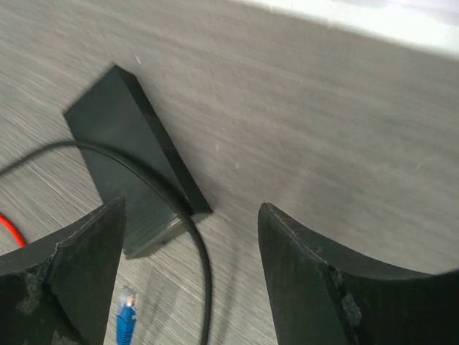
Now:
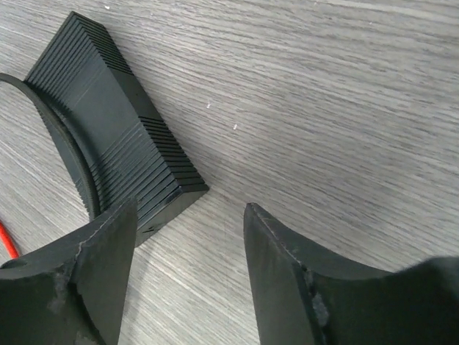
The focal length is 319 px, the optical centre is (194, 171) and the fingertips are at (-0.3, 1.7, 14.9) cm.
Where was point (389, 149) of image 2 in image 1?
[349, 193]
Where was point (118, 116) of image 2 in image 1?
[146, 149]
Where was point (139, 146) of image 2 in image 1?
[162, 174]
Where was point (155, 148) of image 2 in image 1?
[173, 175]
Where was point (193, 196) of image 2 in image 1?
[199, 217]
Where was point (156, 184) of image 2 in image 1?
[170, 204]
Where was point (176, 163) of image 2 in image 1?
[188, 189]
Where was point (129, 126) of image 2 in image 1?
[155, 157]
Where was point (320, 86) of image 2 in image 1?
[302, 142]
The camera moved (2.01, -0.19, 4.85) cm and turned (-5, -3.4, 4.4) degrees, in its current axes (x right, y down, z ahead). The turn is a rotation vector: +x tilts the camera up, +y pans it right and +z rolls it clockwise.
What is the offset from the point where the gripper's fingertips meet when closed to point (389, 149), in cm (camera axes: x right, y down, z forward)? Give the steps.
Same point in image 1: (349, 193)
Lens distortion: small
With the camera's turn undone = (349, 193) rotated by (5, 3.4, -4.4) degrees = (373, 152)
Disparity in x = 373 − 389 = -16 px
Pixels from centre = 373 − 194 = 179 px
Depth = (focal length × move right − pixels from centre × move ahead) / disparity = (319 × 2.01 − 179 × 4.85) / (-16) = (641.19 − 868.15) / (-16) = -226.96 / (-16) = 14.2 cm
Right of the camera = (x − centre x) × depth / focal length = (389 − 194) × 14.2 / 319 = 8.7 cm
Down from the camera = (y − centre y) × depth / focal length = (149 − 171) × 14.2 / 319 = -1.0 cm
From the fingertips = (right, down, depth) − fingertips = (8.7, -1.0, 14.2) − (-0.3, 1.7, 14.9) = (9.0, -2.7, -0.7) cm
Is that point where the fingertips would close? no
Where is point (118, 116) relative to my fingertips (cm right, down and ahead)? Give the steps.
Same point in image 1: (146, 149)
Lens distortion: small
With the camera's turn undone = (146, 149) rotated by (5, 3.4, -4.4) degrees = (162, 124)
Disparity in x = 162 − 118 = 44 px
Pixels from centre = 162 − 194 = -32 px
Depth = (focal length × move right − pixels from centre × move ahead) / disparity = (319 × 2.01 − (-32) × 4.85) / 44 = (641.19 − (-155.2)) / 44 = 796.39 / 44 = 18.1 cm
Right of the camera = (x − centre x) × depth / focal length = (118 − 194) × 18.1 / 319 = -4.3 cm
Down from the camera = (y − centre y) × depth / focal length = (116 − 171) × 18.1 / 319 = -3.1 cm
From the fingertips = (right, down, depth) − fingertips = (-4.3, -3.1, 18.1) − (-0.3, 1.7, 14.9) = (-4.0, -4.8, 3.2) cm
Is that point where the fingertips would close? no
